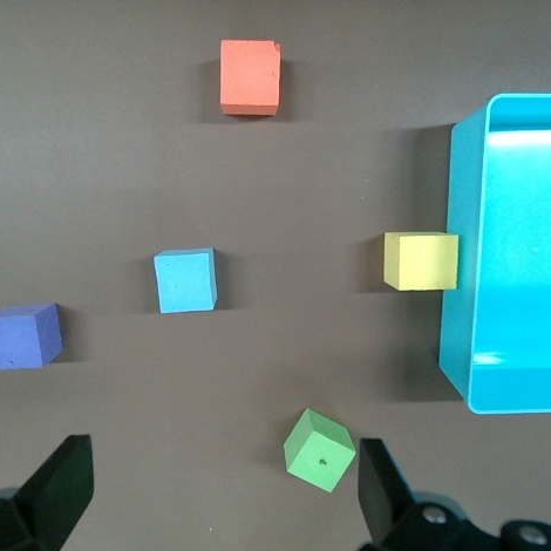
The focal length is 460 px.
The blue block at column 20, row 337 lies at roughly 49.8 cm from the camera.
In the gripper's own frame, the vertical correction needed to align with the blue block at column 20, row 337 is 3.8 cm down.
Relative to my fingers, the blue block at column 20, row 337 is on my left.
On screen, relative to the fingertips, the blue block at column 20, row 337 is higher.
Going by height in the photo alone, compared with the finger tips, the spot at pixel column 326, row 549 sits lower.
